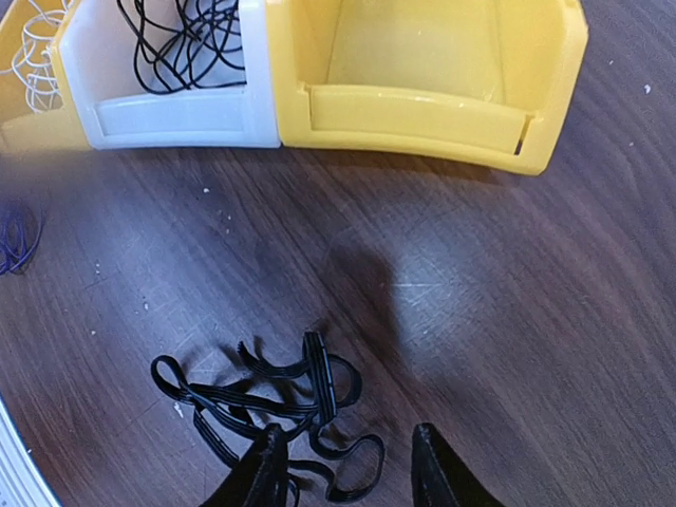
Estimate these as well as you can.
pixel (198, 488)–pixel (76, 206) distance (inches): 7.8
pixel (418, 317) range from camera (inches): 6.5
farther item, pixel (198, 488) vs pixel (76, 206): pixel (76, 206)
real distance pixel (195, 168) to pixel (418, 317) (inches): 5.7
